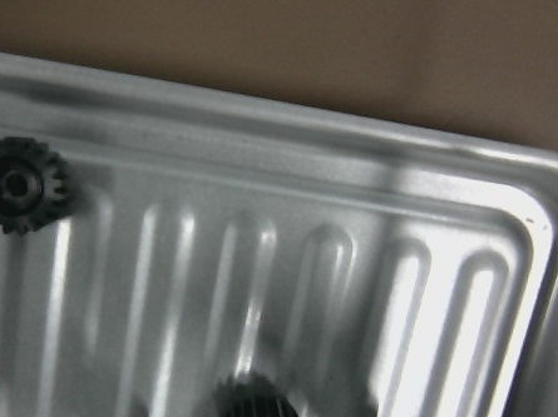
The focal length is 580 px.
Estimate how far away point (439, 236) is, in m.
0.146
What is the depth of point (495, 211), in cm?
14.5
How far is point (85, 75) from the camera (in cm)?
12.5
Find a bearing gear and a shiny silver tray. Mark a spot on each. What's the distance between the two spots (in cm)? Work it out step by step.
Bearing gear: pixel (20, 188), depth ≈ 12.9 cm
Shiny silver tray: pixel (415, 279), depth ≈ 14.8 cm
Gap across the image ≈ 9.6 cm
Depth gap = 14.8 - 12.9 = 1.9 cm
Total distance = √(gap across the image² + depth gap²) = √(9.6² + 1.9²) = 9.8 cm
